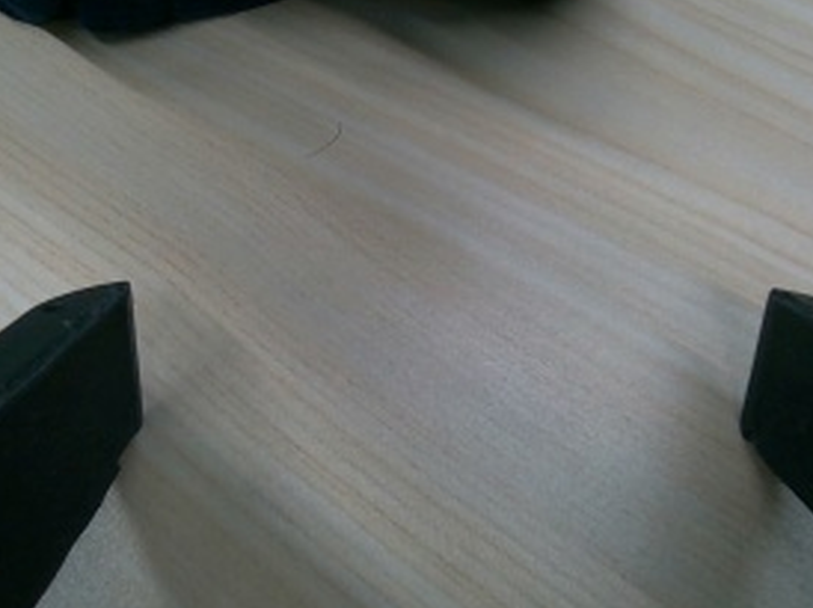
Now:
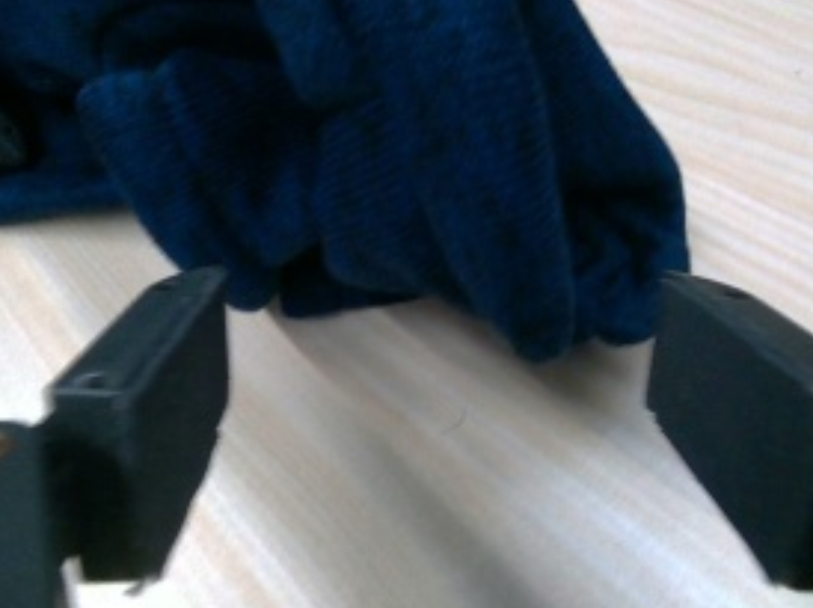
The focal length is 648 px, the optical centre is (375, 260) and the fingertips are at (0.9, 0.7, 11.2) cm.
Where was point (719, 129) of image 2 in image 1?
out of view
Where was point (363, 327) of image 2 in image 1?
[192, 41]
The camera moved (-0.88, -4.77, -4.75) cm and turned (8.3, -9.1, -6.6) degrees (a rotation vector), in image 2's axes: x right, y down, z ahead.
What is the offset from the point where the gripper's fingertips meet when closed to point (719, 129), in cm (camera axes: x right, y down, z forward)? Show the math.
In image 1: out of view, so can't triangulate
Depth by eye ~ 22.6 cm
Right of the camera = (x - centre x) * depth / focal length = (719 - 375) * 22.6 / 648 = 12.0 cm
Down from the camera = (y - centre y) * depth / focal length = (129 - 260) * 22.6 / 648 = -4.6 cm
Offset = (right, down, depth) - fingertips = (12.0, -4.6, 22.6) - (0.9, 0.7, 11.2) = (11.1, -5.3, 11.4) cm
Between the fingers? no
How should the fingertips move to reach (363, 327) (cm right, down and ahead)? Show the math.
In image 1: (192, 41)
Lens distortion: small
With the camera's turn undone = (192, 41) rotated by (-8.3, 9.1, 6.6) degrees = (323, 134)
Shift in y = 134 - 327 = -193 px
Pixels from centre = 134 - 260 = -126 px
Depth = (focal length * move down - pixels from centre * move ahead) / shift = (648 * (-4.77) - (-126) * (-4.75)) / (-193) = (-3090.96 - 598.5) / (-193) = -3689.46 / (-193) = 19.1 cm
Right of the camera = (x - centre x) * depth / focal length = (363 - 375) * 19.1 / 648 = -0.4 cm
Down from the camera = (y - centre y) * depth / focal length = (327 - 260) * 19.1 / 648 = 2.0 cm
Offset = (right, down, depth) - fingertips = (-0.4, 2.0, 19.1) - (0.9, 0.7, 11.2) = (-1.3, 1.3, 7.9) cm
Between the fingers? no
